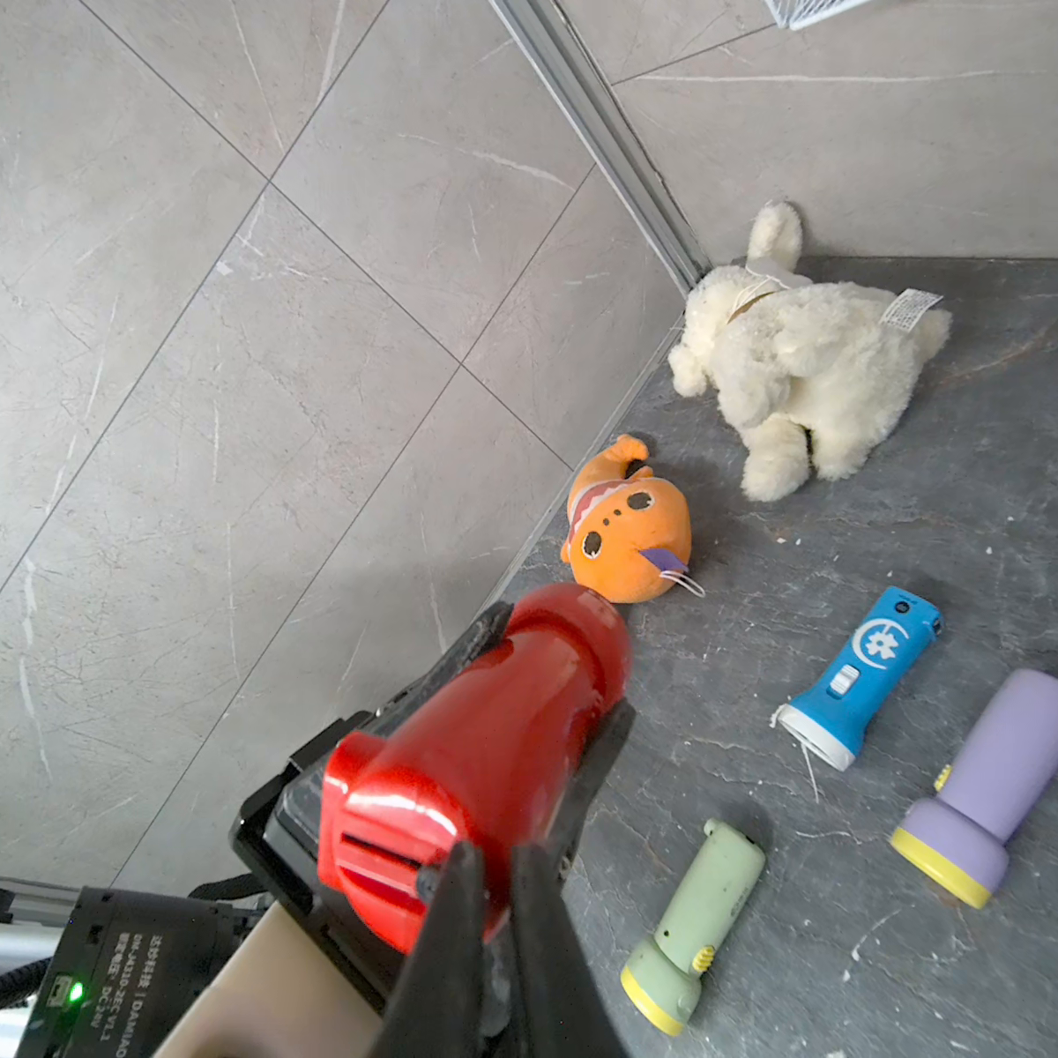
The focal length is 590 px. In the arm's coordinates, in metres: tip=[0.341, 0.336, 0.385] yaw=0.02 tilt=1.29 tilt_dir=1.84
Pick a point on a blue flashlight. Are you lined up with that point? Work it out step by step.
Blue flashlight: pixel (865, 673)
Where the gripper would land if lowered vertically: (969, 1032)
Error right in the picture: about 0.024 m, after correcting for the viewing angle (in raw pixels, the point is left of the landing spot)
Error up in the picture: about 0.166 m
Picture right, in the arm's axes = (cos(yaw), sin(yaw)) = (cos(0.02), sin(0.02)) = (1.000, 0.020)
Picture up, in the arm's axes = (-sin(yaw), cos(yaw)) = (-0.020, 1.000)
Move = error right * picture right + error up * picture up = 0.024 * (1.000, 0.020) + 0.166 * (-0.020, 1.000) = (0.021, 0.166) m
New position = tip + move = (0.341, 0.336) + (0.021, 0.166) = (0.362, 0.502) m
Distance to move = sqrt(0.021^2 + 0.166^2) = 0.167 m
Lined up (within 0.02 m)? 0.167 >= 0.02, so no
